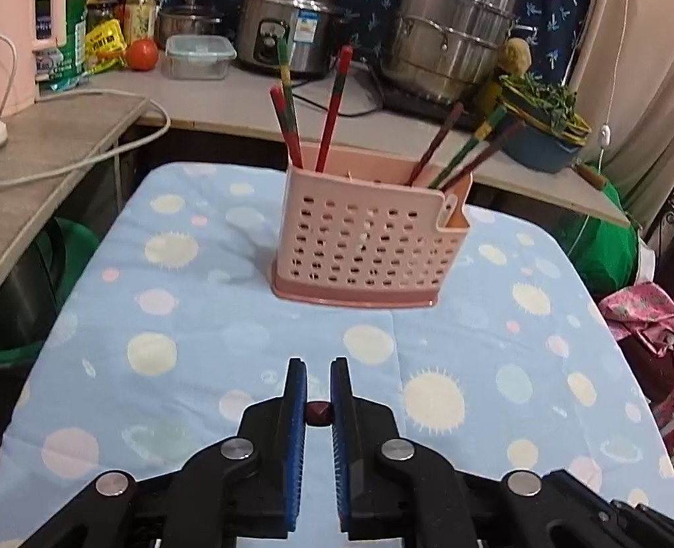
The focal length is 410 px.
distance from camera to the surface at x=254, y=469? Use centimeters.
7.7 cm
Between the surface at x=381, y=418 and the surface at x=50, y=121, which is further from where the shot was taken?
the surface at x=50, y=121
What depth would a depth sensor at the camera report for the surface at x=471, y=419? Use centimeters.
34.9 cm
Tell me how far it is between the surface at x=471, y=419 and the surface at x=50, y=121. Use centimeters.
66.7 cm
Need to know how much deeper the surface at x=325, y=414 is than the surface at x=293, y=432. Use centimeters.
2.7 cm
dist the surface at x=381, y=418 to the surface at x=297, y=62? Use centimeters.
90.6 cm
